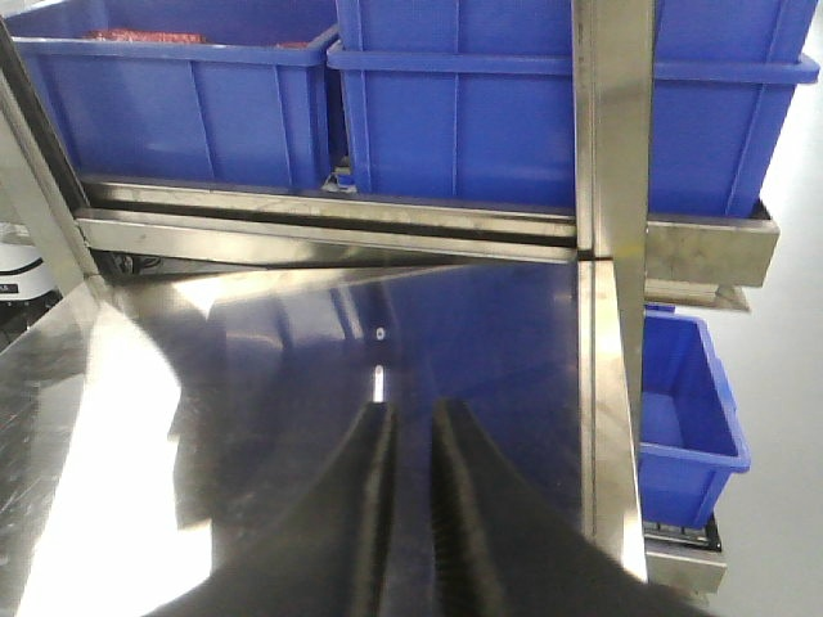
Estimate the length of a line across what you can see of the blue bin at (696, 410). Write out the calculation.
True span ~ 37.6 cm
Endpoints: (692, 527), (700, 320)
Span in the image = sqrt((700 - 692)**2 + (527 - 320)**2) = 207 px
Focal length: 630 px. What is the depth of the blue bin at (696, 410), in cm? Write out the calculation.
Distance = focal length * true span / span in the image = 630 * 37.6 / 207 = 114.4 cm
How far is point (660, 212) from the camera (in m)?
0.694
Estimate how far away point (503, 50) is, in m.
0.635
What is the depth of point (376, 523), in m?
0.079
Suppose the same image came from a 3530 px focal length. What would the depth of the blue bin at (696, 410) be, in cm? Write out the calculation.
Distance = focal length * true span / span in the image = 3530 * 37.6 / 207 = 641.2 cm
